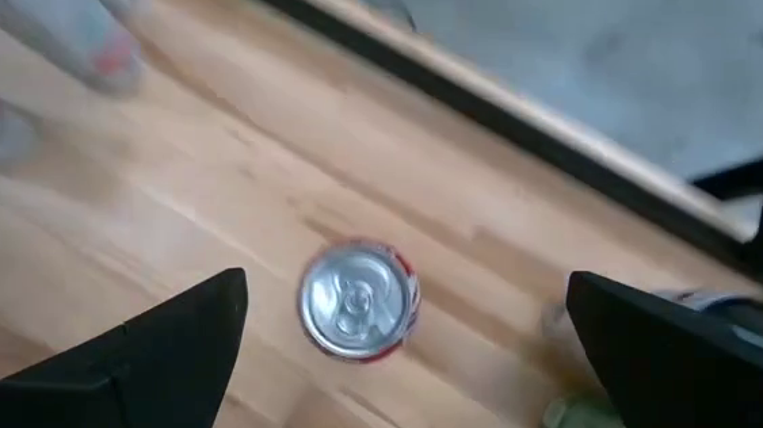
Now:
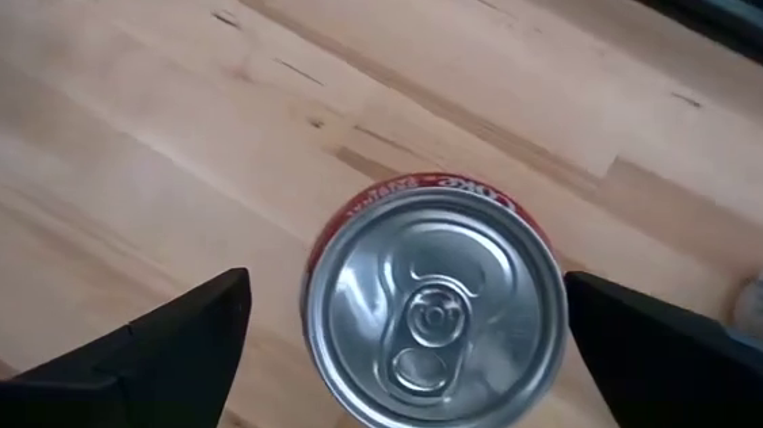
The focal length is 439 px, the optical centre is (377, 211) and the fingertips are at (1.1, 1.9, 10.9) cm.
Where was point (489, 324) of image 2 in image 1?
[381, 305]
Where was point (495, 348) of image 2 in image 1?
[382, 315]
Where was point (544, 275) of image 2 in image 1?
[404, 287]
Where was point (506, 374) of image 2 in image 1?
[387, 327]
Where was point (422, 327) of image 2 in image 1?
[351, 304]
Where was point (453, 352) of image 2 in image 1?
[364, 316]
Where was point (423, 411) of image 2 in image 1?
[351, 343]
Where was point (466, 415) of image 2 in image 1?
[370, 345]
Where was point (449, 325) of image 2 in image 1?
[362, 304]
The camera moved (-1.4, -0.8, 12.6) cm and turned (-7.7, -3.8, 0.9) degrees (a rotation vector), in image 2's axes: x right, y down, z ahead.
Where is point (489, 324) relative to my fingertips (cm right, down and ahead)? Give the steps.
In image 1: (381, 305)
Lens distortion: small
Without the rotation = (381, 305) rotated by (7.7, 3.8, -0.9) degrees = (411, 245)
Parallax in y = 245 - 324 = -79 px
Pixels from centre = 245 - 211 = 34 px
Depth = (focal length · move down - pixels from centre · move ahead) / parallax = (439 · (-0.8) - 34 · 12.6) / (-79) = (-351.2 - 428.4) / (-79) = -779.6 / (-79) = 9.9 cm
Right of the camera = (x - centre x) · depth / focal length = (489 - 377) · 9.9 / 439 = 2.5 cm
Down from the camera = (y - centre y) · depth / focal length = (324 - 211) · 9.9 / 439 = 2.5 cm
Offset = (right, down, depth) - fingertips = (2.5, 2.5, 9.9) - (1.1, 1.9, 10.9) = (1.4, 0.6, -1.0) cm
Would closing now pinch that exact spot? yes
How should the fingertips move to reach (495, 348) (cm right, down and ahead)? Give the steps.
In image 1: (382, 315)
Lens distortion: small
Without the rotation = (382, 315) rotated by (7.7, 3.8, -0.9) degrees = (412, 254)
Parallax in y = 254 - 348 = -94 px
Pixels from centre = 254 - 211 = 43 px
Depth = (focal length · move down - pixels from centre · move ahead) / parallax = (439 · (-0.8) - 43 · 12.6) / (-94) = (-351.2 - 541.8) / (-94) = -893 / (-94) = 9.5 cm
Right of the camera = (x - centre x) · depth / focal length = (495 - 377) · 9.5 / 439 = 2.6 cm
Down from the camera = (y - centre y) · depth / focal length = (348 - 211) · 9.5 / 439 = 3.0 cm
Offset = (right, down, depth) - fingertips = (2.6, 3.0, 9.5) - (1.1, 1.9, 10.9) = (1.5, 1.1, -1.4) cm
Would closing now pinch that exact spot? yes
